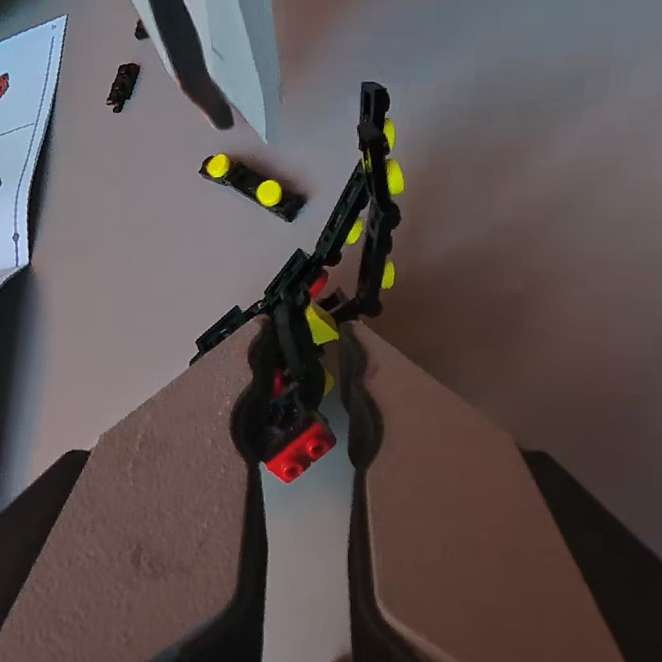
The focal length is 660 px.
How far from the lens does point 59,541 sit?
0.077m

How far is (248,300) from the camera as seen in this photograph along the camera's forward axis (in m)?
0.211

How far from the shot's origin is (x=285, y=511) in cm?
17.7

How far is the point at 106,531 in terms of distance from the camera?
79 millimetres

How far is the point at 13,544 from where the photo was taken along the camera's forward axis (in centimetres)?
7.7
